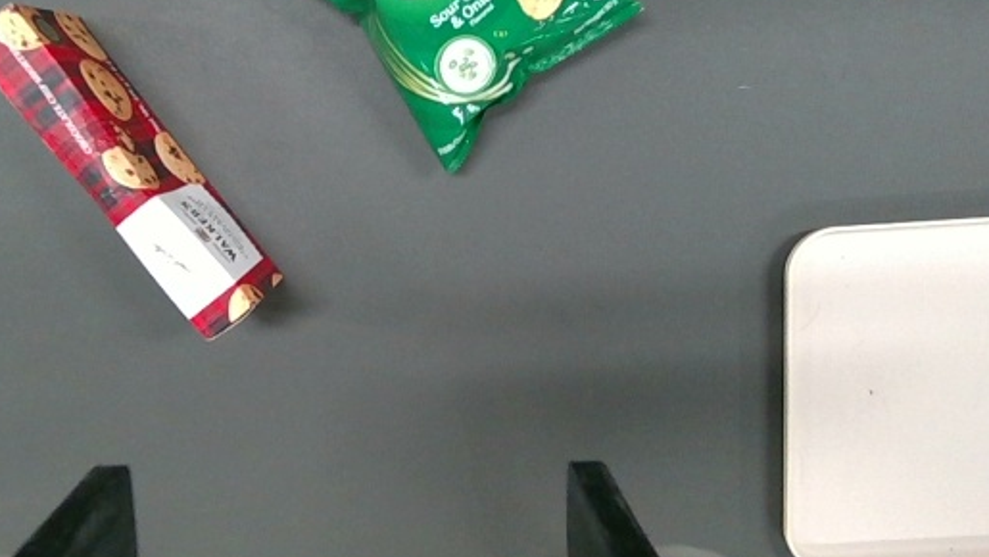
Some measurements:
Input: nearer the camera? the pale pink tray or the red cookie box
Output: the red cookie box
Input: How long is the red cookie box please (millimeters)?
Output: 238 millimeters
